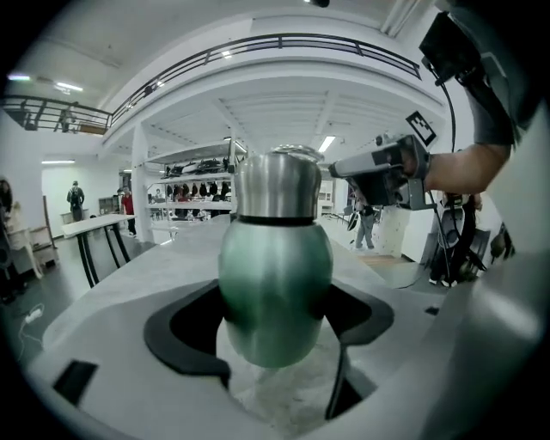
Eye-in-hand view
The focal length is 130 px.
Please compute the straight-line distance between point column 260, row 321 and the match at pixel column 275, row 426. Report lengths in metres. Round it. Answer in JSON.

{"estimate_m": null}

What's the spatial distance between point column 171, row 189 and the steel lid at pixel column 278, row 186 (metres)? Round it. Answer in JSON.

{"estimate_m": 3.3}

